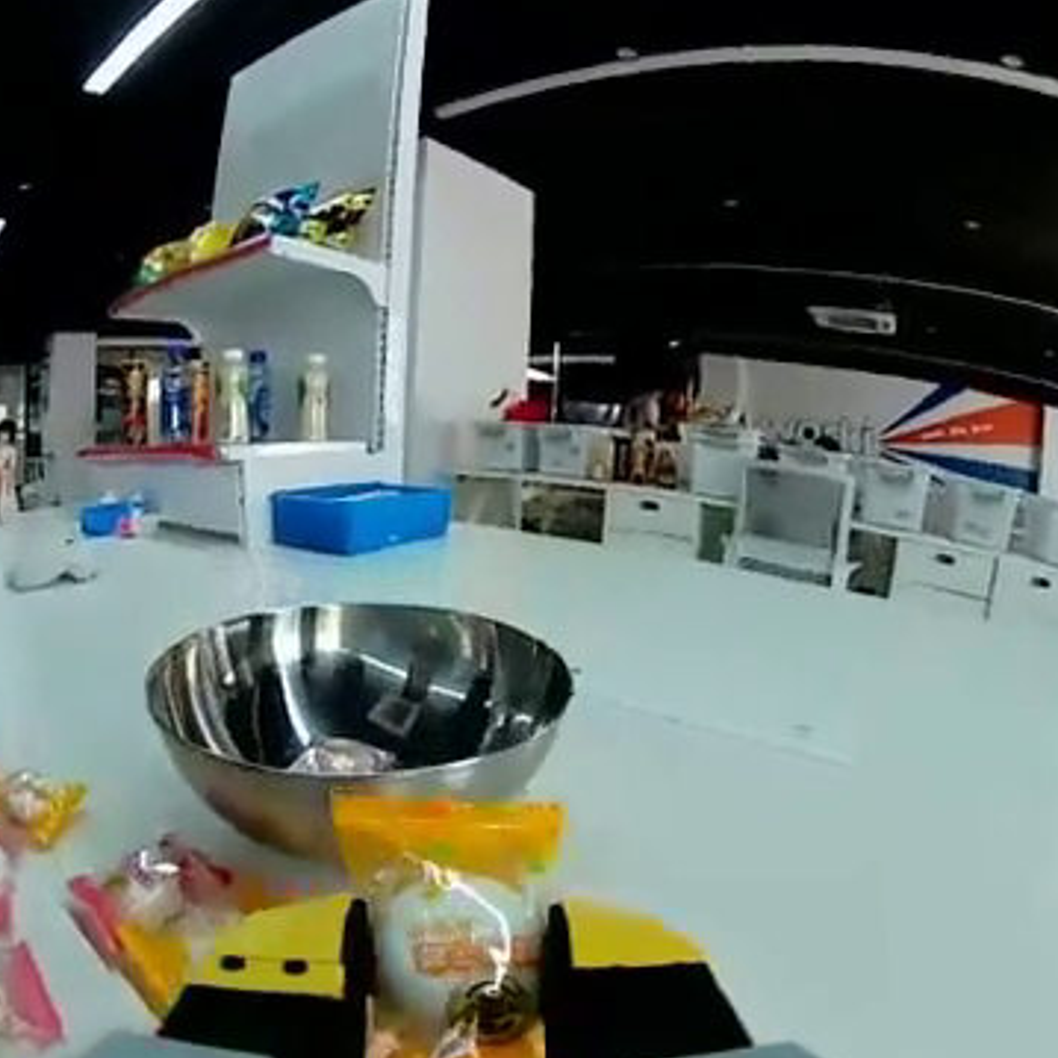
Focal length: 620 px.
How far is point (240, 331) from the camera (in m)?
1.315
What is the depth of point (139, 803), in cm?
30.8
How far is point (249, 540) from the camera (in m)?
1.003
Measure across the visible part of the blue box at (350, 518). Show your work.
True size ≈ 31.2 cm
Edge pixels: (272, 518), (449, 518)
Size in the image = 449 − 272 = 177 px
